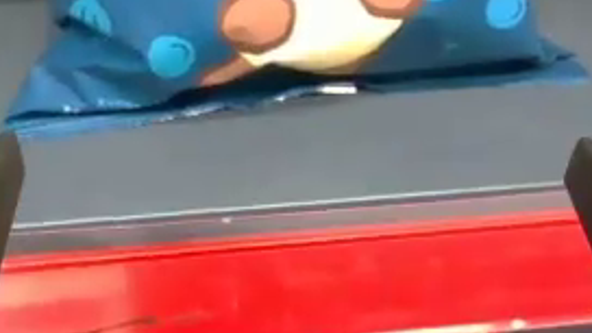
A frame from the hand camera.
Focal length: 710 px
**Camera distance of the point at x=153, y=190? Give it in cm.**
About 22.4 cm.

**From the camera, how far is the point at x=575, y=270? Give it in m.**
About 0.240 m.

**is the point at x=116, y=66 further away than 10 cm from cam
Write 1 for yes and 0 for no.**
1

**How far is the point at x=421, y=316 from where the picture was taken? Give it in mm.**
About 239 mm.

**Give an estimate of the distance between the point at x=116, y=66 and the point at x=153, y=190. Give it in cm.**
About 4.1 cm.

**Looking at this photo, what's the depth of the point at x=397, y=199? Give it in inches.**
About 8.9 in.

